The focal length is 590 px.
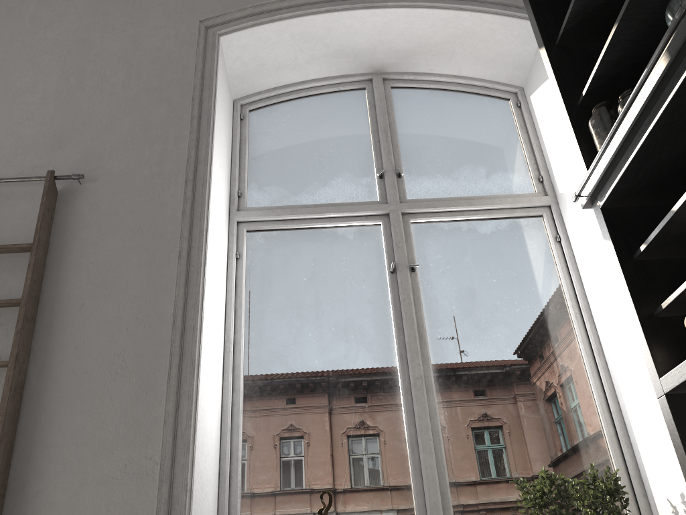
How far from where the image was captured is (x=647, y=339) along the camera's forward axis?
1915 millimetres

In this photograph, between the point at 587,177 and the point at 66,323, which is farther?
the point at 66,323

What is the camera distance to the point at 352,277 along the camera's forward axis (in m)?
3.05

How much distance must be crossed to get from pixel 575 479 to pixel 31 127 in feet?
9.70

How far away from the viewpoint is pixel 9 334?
233cm

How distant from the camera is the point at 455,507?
2493 millimetres

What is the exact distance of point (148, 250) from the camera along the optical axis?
2527mm

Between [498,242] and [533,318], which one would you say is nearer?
[533,318]

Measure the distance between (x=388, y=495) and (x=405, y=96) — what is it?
2.34 metres

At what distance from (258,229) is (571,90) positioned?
1.67m

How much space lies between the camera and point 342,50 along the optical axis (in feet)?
11.7

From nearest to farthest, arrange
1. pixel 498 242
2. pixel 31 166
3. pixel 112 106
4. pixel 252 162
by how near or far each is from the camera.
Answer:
pixel 31 166 → pixel 112 106 → pixel 498 242 → pixel 252 162

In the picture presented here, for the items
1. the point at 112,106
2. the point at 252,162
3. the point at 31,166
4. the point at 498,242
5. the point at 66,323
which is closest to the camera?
the point at 66,323

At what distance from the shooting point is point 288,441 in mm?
2629

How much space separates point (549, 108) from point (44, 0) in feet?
9.51

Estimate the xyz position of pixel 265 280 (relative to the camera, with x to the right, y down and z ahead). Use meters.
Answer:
(-0.40, 0.09, 3.03)

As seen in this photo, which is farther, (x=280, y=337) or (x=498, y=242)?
(x=498, y=242)

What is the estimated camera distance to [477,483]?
8.34ft

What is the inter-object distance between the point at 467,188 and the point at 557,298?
0.79 metres

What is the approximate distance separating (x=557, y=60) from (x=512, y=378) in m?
1.44

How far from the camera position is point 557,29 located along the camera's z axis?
2670 mm

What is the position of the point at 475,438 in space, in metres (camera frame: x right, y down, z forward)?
(0.59, 0.78, 2.64)

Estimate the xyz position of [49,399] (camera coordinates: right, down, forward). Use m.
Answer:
(-1.09, 0.51, 2.20)
